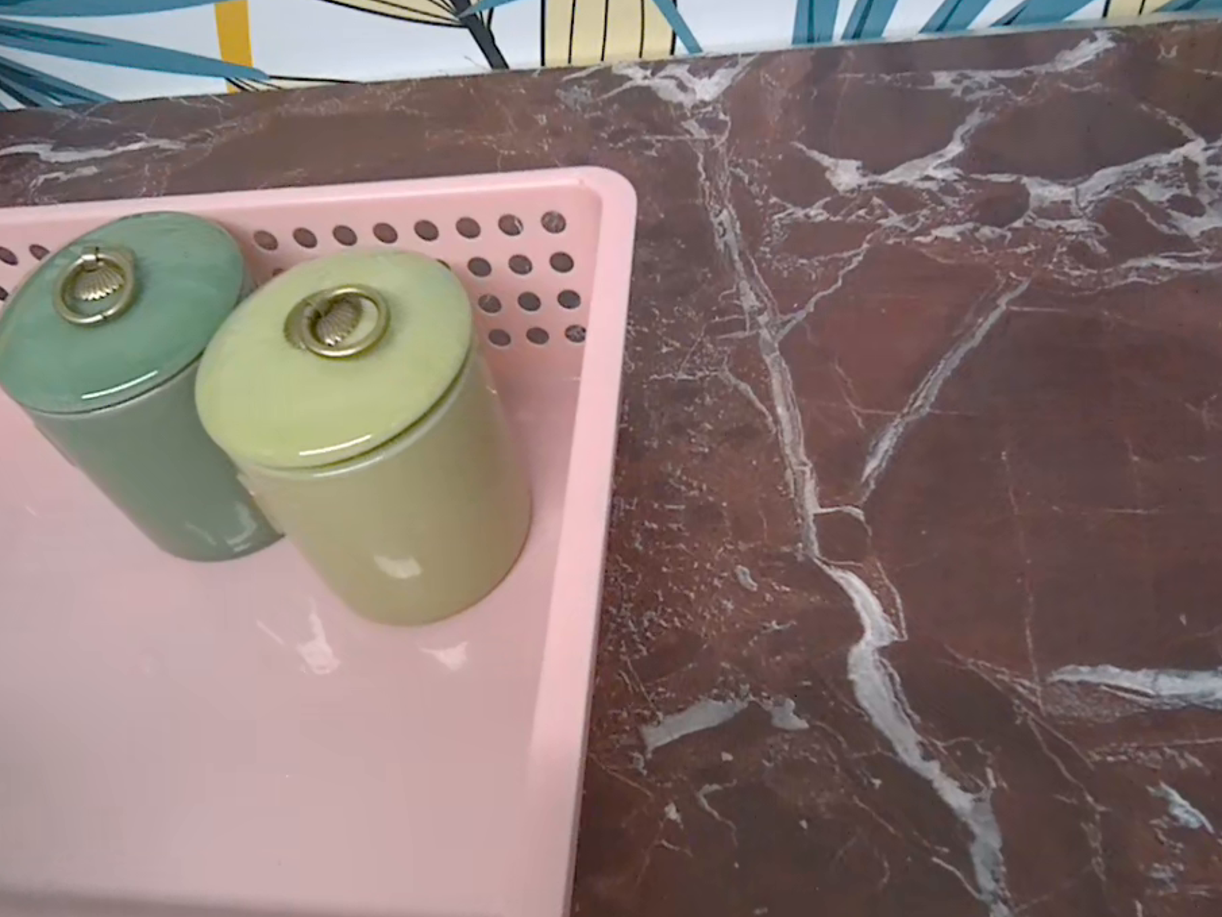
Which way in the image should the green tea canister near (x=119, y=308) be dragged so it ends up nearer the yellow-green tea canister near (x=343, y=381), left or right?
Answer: right
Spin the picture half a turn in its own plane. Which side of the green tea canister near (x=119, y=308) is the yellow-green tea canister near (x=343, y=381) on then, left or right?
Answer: left
